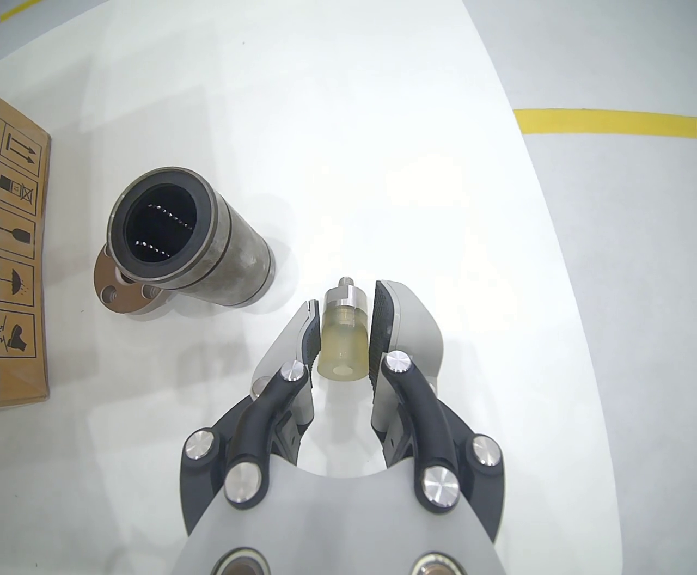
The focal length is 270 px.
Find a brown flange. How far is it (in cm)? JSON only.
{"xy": [120, 294], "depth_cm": 16.0}
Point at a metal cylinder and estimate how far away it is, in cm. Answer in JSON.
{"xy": [172, 232], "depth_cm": 14.0}
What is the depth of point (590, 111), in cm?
82.0
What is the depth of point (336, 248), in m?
0.18
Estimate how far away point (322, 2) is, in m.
0.22
